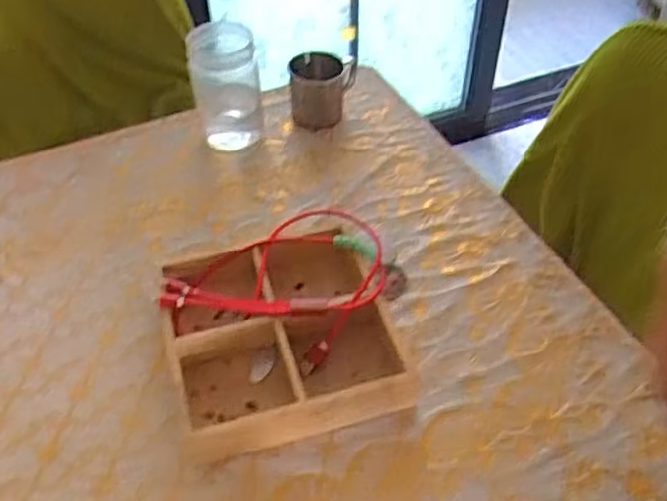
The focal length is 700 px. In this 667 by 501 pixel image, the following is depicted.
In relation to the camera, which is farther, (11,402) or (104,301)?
(104,301)

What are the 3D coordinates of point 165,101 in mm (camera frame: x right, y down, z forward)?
(-345, -306, 1433)

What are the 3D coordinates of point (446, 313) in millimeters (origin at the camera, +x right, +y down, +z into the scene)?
(113, 63, 698)

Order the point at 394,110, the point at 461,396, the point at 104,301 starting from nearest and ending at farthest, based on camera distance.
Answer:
the point at 461,396, the point at 104,301, the point at 394,110

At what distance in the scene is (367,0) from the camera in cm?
170.9

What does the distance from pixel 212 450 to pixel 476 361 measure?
0.254 m

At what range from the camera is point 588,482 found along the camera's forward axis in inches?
22.57

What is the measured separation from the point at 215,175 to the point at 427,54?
1.329 m

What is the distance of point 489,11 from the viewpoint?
227.9cm

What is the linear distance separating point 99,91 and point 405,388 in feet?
3.379

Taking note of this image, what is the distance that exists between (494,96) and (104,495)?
81.24 inches

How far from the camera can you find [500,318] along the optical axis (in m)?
0.690

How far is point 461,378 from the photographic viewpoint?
64.1 cm

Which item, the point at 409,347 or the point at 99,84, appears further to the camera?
the point at 99,84

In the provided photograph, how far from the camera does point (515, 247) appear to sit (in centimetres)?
75.6

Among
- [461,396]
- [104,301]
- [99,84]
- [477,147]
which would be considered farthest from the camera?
[477,147]

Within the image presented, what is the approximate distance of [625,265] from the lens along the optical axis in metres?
0.937

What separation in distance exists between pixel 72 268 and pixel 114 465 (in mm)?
243

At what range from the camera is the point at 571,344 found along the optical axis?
666 mm

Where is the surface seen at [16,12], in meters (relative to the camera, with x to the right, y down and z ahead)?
(-0.555, -0.416, 1.219)

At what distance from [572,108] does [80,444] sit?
661 mm

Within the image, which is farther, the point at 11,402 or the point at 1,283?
the point at 1,283

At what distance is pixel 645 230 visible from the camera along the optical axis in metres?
0.914
